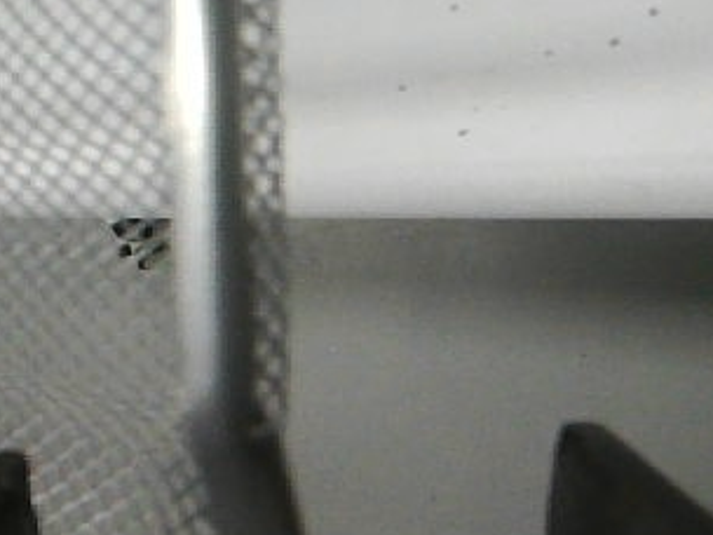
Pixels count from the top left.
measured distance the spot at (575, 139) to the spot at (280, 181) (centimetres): 6.7
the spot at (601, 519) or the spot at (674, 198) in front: spot at (601, 519)
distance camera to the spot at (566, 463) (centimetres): 11.0
